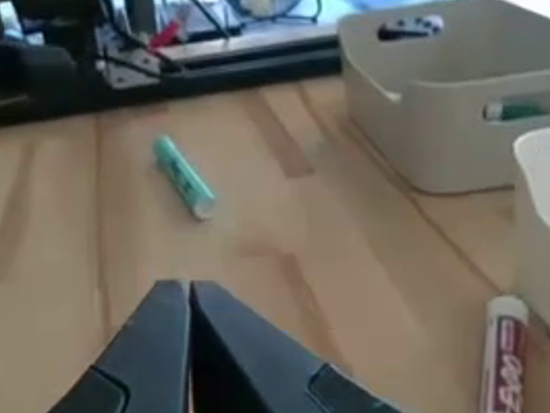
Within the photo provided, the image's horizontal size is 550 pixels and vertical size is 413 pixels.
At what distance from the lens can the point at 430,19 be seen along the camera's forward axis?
2.040 feet

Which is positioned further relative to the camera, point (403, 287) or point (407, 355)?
point (403, 287)

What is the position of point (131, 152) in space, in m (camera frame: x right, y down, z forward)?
(-0.124, -0.047, 0.579)

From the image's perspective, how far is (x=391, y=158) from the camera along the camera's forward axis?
52.4cm

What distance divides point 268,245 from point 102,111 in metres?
0.310

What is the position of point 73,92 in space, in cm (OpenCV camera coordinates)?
(-20.1, -11.5, 65.7)

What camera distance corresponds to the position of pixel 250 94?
0.684 metres

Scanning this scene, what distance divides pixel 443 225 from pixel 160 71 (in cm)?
35.9

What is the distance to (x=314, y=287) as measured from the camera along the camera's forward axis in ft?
1.323

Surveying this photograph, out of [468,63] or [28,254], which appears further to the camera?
[468,63]

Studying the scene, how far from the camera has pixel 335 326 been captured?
14.65 inches

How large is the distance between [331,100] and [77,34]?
0.250m

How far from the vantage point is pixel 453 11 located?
62.0cm

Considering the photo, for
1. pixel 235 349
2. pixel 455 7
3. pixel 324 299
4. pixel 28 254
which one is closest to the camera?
pixel 235 349

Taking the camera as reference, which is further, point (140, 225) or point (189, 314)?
point (140, 225)

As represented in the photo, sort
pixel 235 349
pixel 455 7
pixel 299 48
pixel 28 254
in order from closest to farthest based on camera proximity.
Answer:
pixel 235 349
pixel 28 254
pixel 455 7
pixel 299 48

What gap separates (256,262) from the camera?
1.396 feet

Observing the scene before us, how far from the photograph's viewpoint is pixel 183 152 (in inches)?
22.56

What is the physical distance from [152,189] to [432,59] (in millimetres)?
277

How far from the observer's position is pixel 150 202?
0.498 m

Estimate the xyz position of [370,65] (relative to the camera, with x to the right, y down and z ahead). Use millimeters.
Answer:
(79, -122, 616)

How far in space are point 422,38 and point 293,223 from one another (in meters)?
0.248
